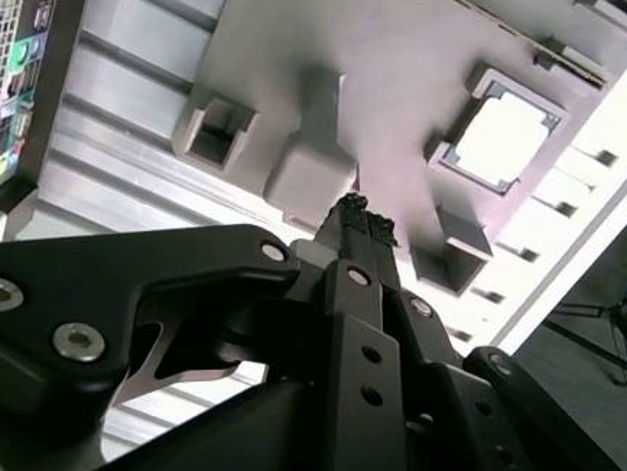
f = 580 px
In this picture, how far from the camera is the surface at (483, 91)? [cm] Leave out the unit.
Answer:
32.9
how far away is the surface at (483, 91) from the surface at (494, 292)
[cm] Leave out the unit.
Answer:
15.5
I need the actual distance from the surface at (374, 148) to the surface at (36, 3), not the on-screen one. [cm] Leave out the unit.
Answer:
19.9
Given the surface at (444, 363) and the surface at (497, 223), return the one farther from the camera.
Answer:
surface at (497, 223)
